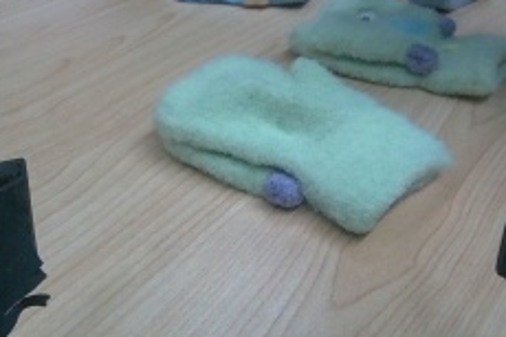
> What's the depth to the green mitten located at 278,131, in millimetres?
195 millimetres
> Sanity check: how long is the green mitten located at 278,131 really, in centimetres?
10.4 centimetres
